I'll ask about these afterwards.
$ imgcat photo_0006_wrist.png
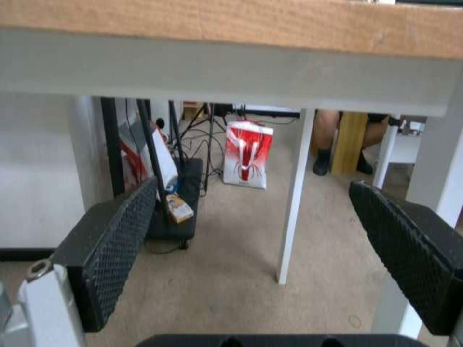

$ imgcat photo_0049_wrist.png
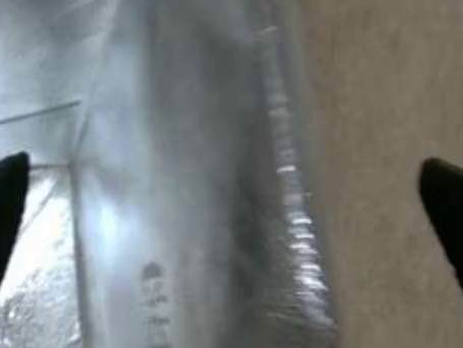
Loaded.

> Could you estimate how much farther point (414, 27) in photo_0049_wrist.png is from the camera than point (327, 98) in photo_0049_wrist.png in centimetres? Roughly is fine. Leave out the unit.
8
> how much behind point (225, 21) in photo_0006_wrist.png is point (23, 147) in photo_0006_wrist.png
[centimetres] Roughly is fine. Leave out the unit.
70
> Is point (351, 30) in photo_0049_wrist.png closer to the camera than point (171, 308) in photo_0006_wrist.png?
yes
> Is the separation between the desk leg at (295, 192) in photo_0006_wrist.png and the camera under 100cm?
yes
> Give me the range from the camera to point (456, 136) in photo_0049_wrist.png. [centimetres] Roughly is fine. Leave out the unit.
56
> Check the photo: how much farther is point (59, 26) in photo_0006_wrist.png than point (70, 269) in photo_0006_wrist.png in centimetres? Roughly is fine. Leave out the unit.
7
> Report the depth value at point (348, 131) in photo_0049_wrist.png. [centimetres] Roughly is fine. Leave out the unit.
50
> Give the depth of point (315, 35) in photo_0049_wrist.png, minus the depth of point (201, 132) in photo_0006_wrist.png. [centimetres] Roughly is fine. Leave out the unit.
-174
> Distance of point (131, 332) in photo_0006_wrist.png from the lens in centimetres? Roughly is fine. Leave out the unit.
79
